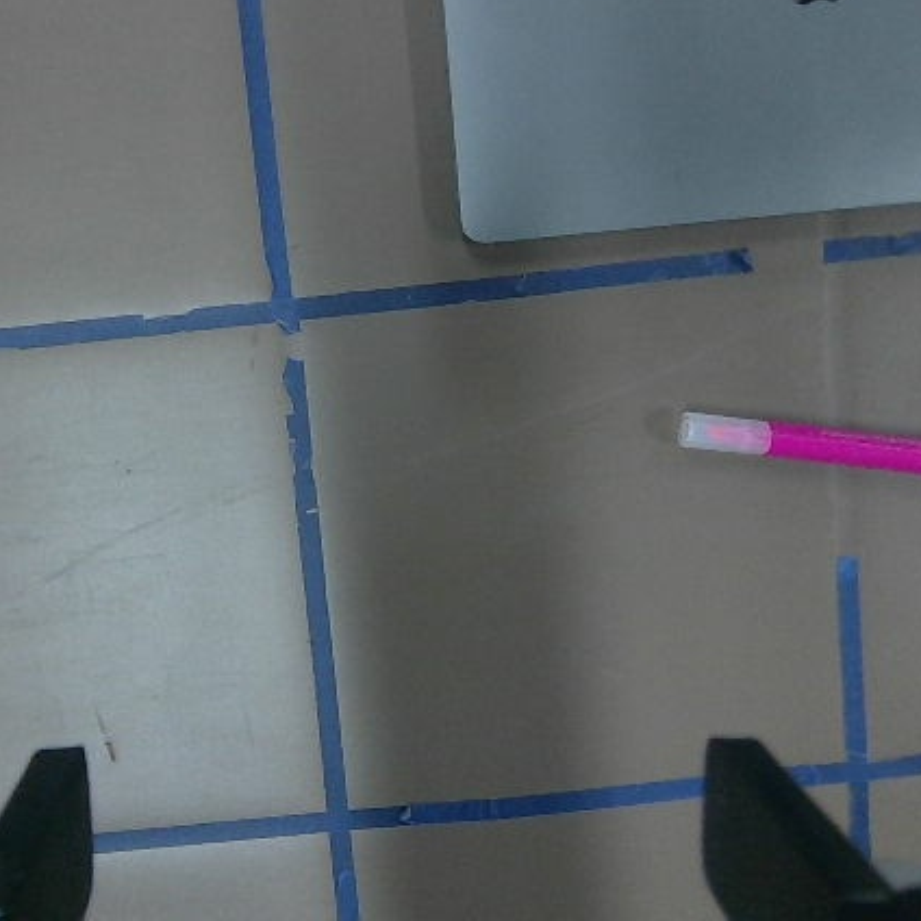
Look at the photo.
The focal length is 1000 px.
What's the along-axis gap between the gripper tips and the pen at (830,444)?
28 cm
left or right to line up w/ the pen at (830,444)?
right
